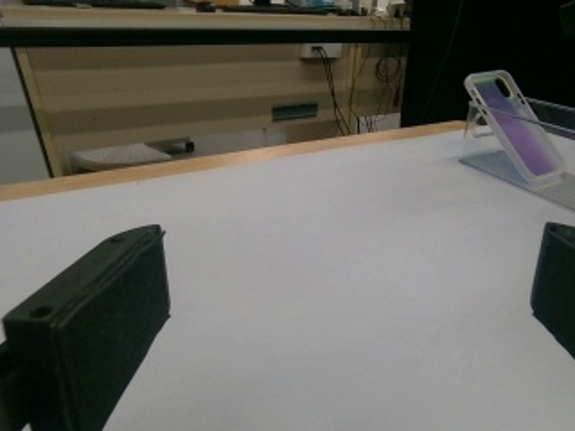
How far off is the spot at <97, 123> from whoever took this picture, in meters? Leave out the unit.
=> 1.305
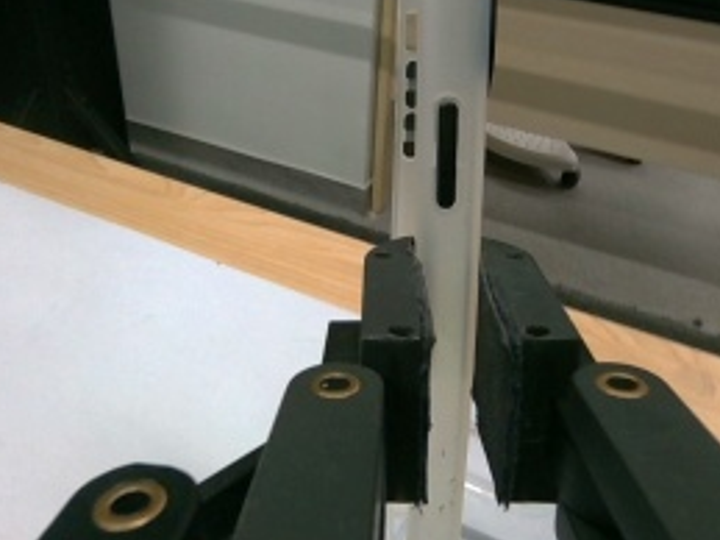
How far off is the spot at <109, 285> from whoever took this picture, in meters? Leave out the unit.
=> 0.369
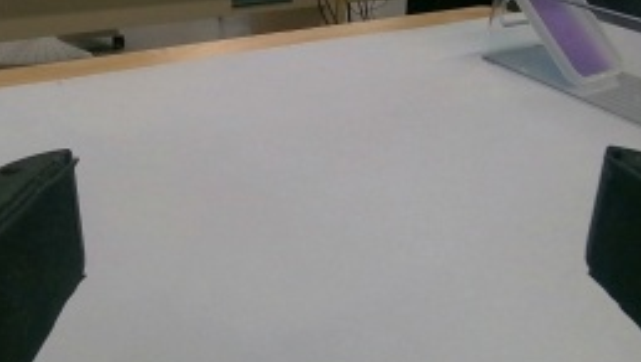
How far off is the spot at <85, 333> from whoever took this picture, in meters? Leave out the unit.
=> 0.205
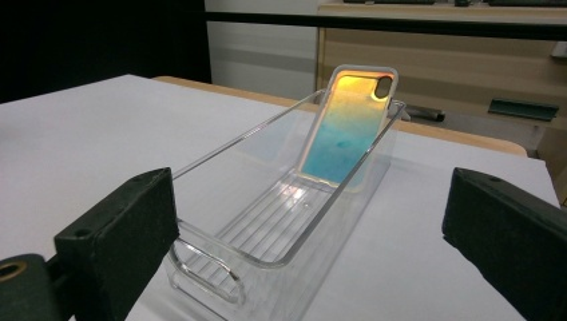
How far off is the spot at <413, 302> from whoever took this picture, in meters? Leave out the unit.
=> 0.183
